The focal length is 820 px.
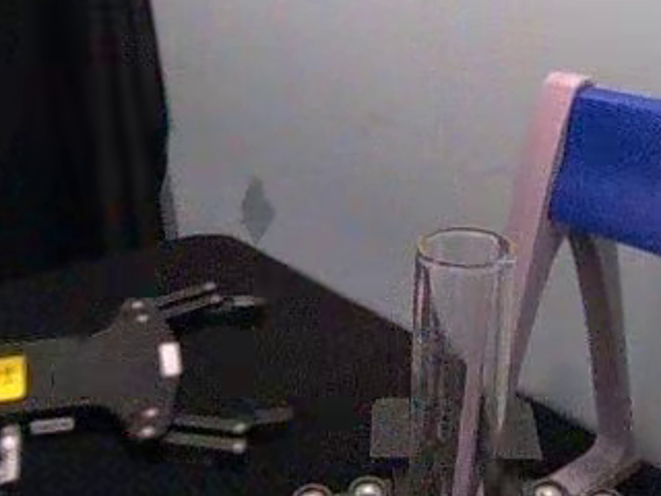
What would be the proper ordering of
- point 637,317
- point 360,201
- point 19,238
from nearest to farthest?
point 637,317 < point 360,201 < point 19,238

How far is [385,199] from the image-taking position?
2.368 ft

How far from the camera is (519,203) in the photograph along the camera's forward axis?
410 mm

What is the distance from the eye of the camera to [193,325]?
46.4cm

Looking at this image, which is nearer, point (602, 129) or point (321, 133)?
point (602, 129)

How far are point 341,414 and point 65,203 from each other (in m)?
0.582

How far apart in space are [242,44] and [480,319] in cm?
75.2

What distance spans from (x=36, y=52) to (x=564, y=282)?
2.300 feet

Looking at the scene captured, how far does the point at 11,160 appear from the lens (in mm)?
997

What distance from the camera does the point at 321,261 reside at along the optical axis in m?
0.831

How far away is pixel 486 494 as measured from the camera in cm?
14.4

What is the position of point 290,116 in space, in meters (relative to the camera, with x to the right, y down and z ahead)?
(-0.039, -0.131, 0.807)

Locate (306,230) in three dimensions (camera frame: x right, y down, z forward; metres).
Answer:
(-0.023, -0.019, 0.837)

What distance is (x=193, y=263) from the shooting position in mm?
892

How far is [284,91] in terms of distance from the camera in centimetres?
80.5

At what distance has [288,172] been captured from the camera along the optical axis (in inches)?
32.98

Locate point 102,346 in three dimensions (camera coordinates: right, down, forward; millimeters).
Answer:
(-113, 48, 427)

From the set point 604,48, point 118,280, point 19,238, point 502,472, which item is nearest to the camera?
point 502,472

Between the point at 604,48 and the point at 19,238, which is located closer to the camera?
the point at 604,48

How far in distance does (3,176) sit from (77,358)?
65.0cm

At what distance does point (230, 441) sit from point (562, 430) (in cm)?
28.6

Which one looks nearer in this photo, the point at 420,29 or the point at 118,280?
the point at 420,29

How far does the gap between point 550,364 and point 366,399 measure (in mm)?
142
